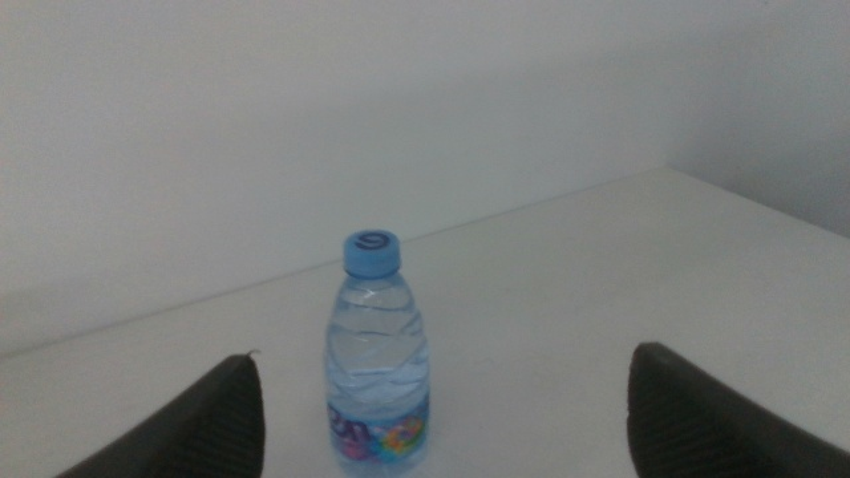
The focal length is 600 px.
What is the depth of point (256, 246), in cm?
59.6
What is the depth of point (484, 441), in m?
0.42
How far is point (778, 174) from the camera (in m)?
0.86
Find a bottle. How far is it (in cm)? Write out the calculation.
Location: (379, 360)
Endpoints: (326, 349), (428, 349)
Span in the image = 428 - 326 = 102 px
Actual span: about 6.1 cm
Distance from the camera = focal length * actual span / span in the image = 600 * 6.1 / 102 = 35.9 cm
